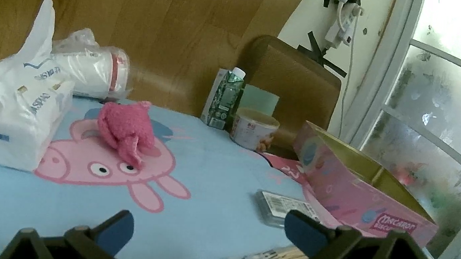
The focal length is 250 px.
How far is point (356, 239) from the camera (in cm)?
8.1
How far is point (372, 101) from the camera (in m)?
0.71
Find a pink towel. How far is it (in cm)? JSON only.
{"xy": [127, 131], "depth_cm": 23.4}
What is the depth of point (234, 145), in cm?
42.9
